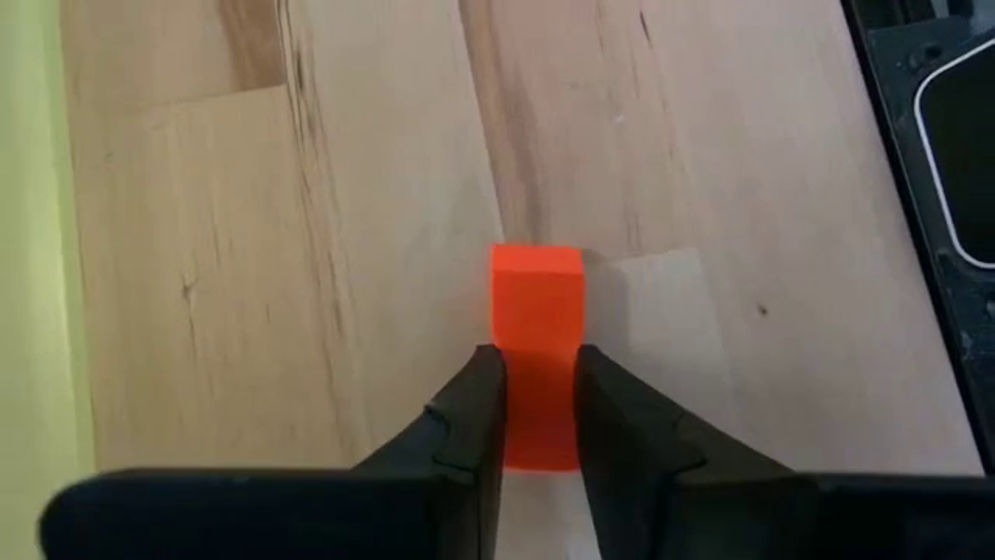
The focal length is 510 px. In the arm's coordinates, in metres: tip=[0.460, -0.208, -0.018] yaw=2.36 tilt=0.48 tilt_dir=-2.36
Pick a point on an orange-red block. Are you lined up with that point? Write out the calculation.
Orange-red block: at (535, 304)
Going straight down, the gripper lands at: (547, 372)
Offset right in the picture: about -0.004 m
Offset up in the picture: about 0.013 m
Picture right, in the arm's axes = (cos(yaw), sin(yaw)) = (cos(2.36), sin(2.36)) = (-0.710, 0.704)
Picture up, in the arm's axes = (-sin(yaw), cos(yaw)) = (-0.704, -0.710)
Move = offset right * picture right + offset up * picture up = -0.004 * (-0.710, 0.704) + 0.013 * (-0.704, -0.710) = (-0.006, -0.012) m
Target = tip + move = (0.460, -0.208) + (-0.006, -0.012) = (0.454, -0.220) m
Distance to move = sqrt((-0.006)^2 + (-0.012)^2) = 0.013 m
Lined up (within 0.02 m)? 0.013 < 0.02, so yes
